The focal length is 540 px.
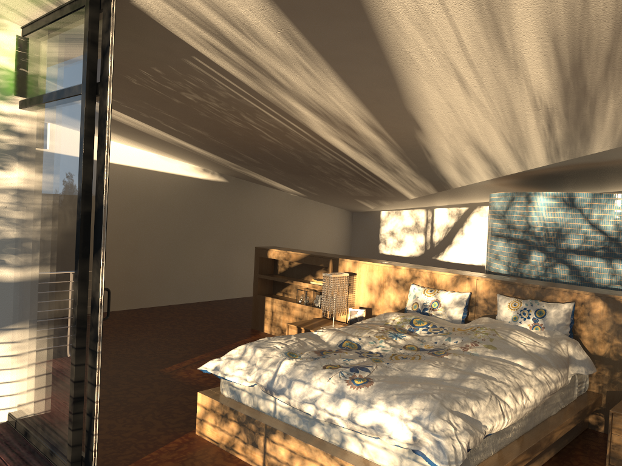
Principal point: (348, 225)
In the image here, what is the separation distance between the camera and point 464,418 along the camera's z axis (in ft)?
8.24

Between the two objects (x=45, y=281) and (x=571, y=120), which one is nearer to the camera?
(x=45, y=281)

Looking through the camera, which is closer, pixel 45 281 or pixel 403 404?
pixel 403 404

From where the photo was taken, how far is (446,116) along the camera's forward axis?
3776mm

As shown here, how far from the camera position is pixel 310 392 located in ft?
9.26

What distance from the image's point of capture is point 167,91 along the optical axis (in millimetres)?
4238

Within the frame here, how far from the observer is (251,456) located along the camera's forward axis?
9.92ft

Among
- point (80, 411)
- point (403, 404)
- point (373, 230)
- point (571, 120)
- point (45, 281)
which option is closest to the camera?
point (403, 404)

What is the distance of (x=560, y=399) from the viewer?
11.1 ft

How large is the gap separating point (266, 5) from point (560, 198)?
3292 mm

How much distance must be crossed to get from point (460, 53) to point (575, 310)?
2182 millimetres

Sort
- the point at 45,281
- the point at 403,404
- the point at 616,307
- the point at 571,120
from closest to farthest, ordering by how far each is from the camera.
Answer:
1. the point at 403,404
2. the point at 45,281
3. the point at 571,120
4. the point at 616,307

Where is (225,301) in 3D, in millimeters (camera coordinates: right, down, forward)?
(-1851, 1144, 8039)

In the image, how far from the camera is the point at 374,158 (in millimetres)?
5444

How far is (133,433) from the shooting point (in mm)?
3346

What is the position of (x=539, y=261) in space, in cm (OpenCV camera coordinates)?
(175, 33, 493)

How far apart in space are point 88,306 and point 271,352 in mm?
1043

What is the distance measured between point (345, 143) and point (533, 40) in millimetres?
2667

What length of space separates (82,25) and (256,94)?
54.7 inches

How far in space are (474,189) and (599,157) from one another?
7.35ft

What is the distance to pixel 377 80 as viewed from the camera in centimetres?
329

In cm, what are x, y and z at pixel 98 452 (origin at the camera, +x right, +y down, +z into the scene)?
(-143, 130, 307)

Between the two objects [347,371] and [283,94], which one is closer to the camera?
[347,371]
